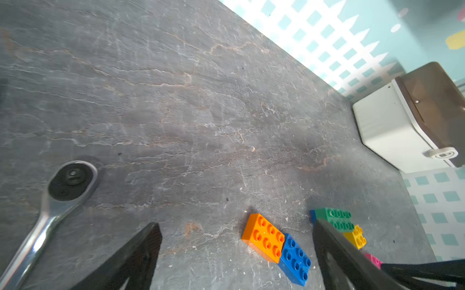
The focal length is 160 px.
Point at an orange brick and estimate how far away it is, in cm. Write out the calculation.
Pixel: (262, 237)
Edge pixels: (255, 250), (274, 226)
Size in pixels = √((274 - 255)² + (250 - 226)²) = 31 px
Physical size ≈ 3.5 cm
Depth = focal length × physical size / size in pixels = 160 × 3.5 / 31 = 18.1 cm
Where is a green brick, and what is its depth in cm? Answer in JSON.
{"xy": [341, 221], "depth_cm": 25.2}
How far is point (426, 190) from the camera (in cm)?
58.9
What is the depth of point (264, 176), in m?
0.257
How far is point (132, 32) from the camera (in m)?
0.225
